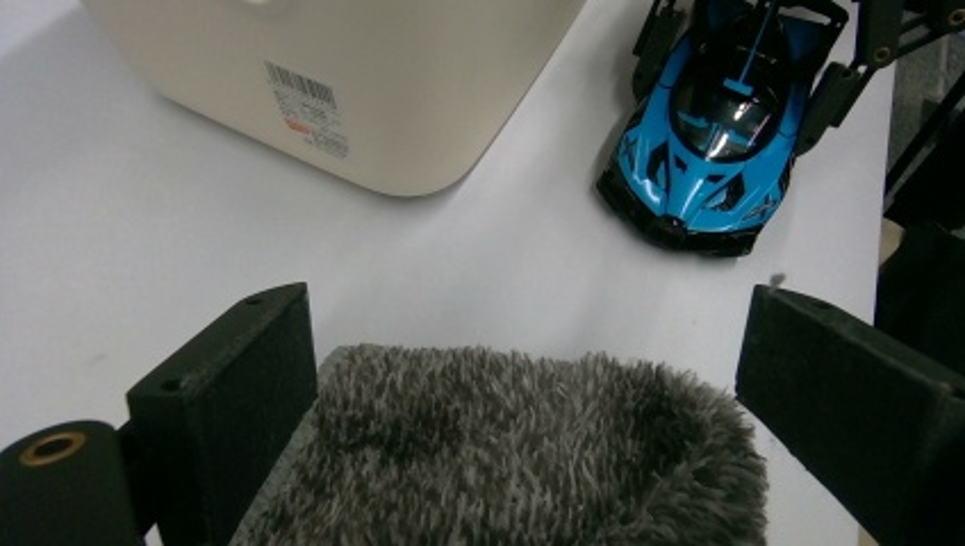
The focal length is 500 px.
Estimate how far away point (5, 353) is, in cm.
17.4
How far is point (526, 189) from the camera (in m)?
0.217
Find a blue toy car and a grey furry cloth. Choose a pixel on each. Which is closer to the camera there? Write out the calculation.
Blue toy car: pixel (695, 178), depth ≈ 19.5 cm
Grey furry cloth: pixel (463, 447), depth ≈ 12.0 cm
Compare the depths: 12.0 < 19.5
Closer to the camera: grey furry cloth
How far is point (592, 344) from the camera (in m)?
0.185
